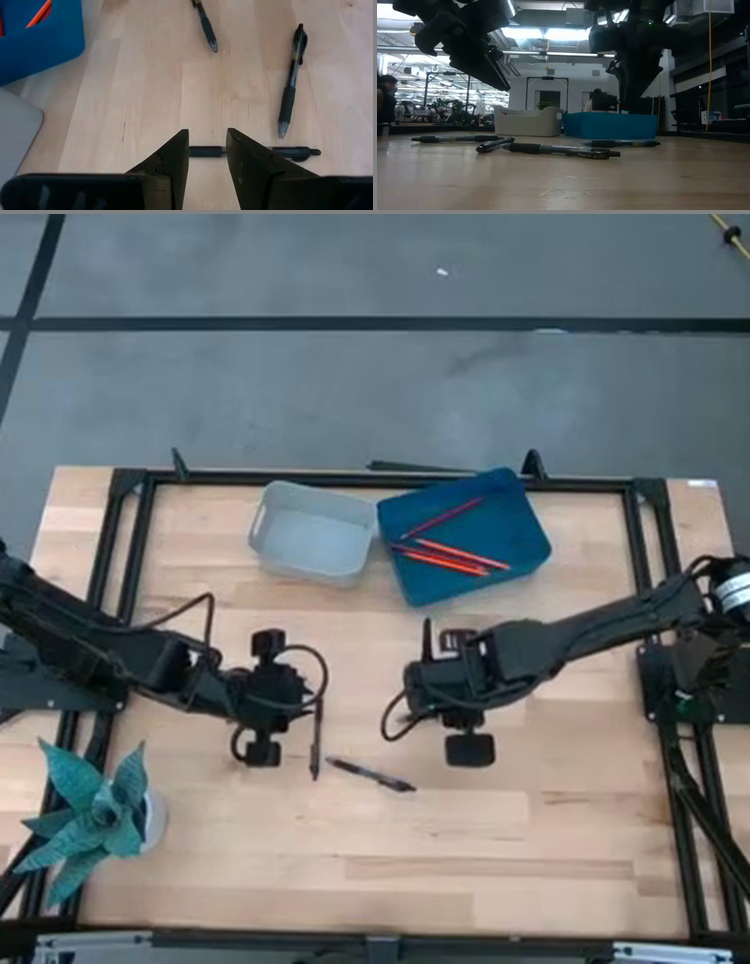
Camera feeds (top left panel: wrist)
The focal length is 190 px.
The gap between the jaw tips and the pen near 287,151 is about 109 millimeters.
